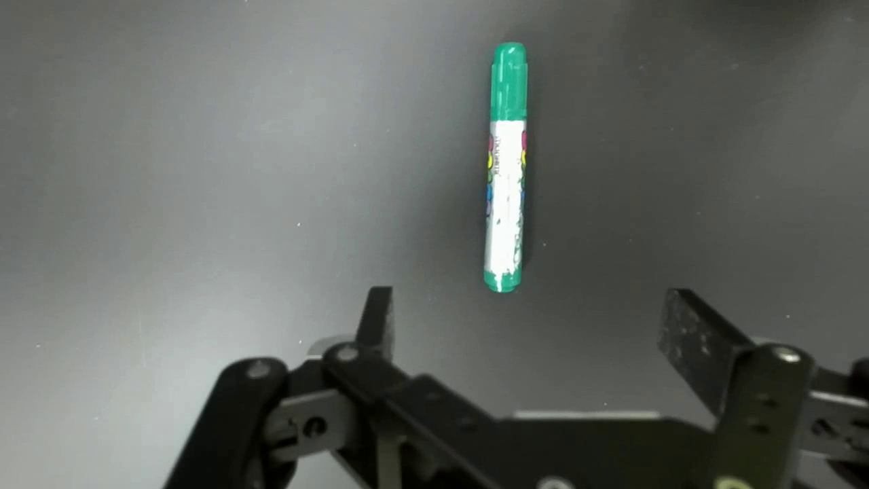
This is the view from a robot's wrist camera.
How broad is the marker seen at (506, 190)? 1.8 centimeters
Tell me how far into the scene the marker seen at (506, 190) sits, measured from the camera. 24.0 centimeters
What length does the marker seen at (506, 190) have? 11.9 centimeters
